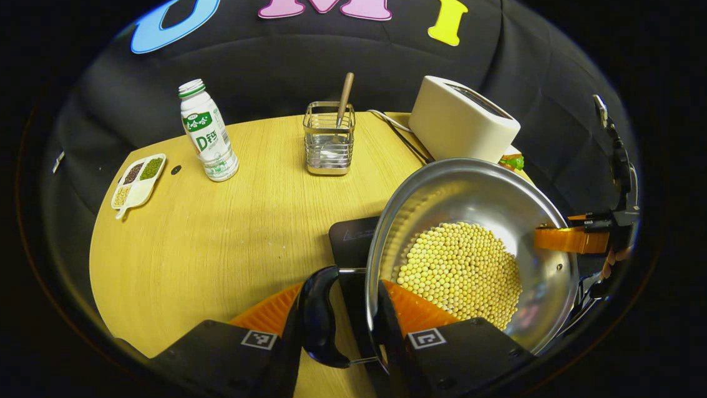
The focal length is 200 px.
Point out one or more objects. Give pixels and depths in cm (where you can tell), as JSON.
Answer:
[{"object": "divided dish", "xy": [136, 182]}, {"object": "black induction cooktop", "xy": [353, 242], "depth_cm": 19.8}, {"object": "wire utensil holder", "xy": [329, 138]}, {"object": "milk bottle", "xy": [208, 131], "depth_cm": 22.2}, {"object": "steel pot", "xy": [471, 191], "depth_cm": 21.9}]

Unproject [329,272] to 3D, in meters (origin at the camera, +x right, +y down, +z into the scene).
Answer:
(-0.016, 0.060, 0.136)

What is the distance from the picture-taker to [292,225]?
0.875 feet

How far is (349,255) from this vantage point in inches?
7.45

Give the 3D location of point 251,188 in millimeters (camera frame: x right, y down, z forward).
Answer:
(-170, -20, 303)

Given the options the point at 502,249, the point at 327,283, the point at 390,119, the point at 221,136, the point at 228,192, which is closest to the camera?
the point at 327,283

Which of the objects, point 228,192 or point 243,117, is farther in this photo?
point 243,117

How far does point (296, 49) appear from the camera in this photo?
35.8 cm

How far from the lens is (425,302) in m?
0.102

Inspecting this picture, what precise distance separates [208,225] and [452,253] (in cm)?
34.3

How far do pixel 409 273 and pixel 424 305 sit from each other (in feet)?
0.300

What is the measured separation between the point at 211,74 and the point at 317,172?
1.443 ft

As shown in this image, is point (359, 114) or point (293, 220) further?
point (359, 114)

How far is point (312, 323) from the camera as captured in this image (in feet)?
0.298

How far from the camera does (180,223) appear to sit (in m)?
0.237

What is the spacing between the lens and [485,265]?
197 millimetres

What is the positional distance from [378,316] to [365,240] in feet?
0.351

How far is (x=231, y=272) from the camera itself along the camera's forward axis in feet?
0.688
